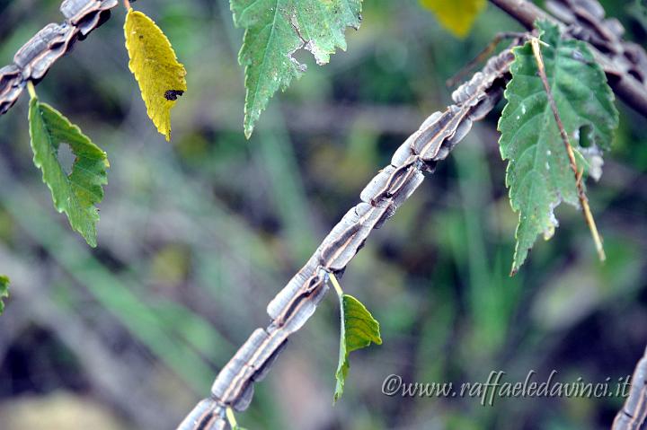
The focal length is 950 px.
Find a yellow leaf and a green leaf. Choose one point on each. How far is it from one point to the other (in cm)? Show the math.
Yellow leaf: pixel (154, 68), depth ≈ 18.8 cm
Green leaf: pixel (542, 131), depth ≈ 19.9 cm
Gap in the image plane ≈ 8.0 cm
Depth gap = 19.9 - 18.8 = 1.1 cm
Straight-line distance = √(gap in the image plane² + depth gap²) = √(8.0² + 1.1²) = 8.1 cm
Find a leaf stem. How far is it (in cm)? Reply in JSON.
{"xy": [568, 151], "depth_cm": 19.8}
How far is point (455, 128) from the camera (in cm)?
19.3
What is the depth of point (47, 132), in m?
0.186
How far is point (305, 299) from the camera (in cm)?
18.8
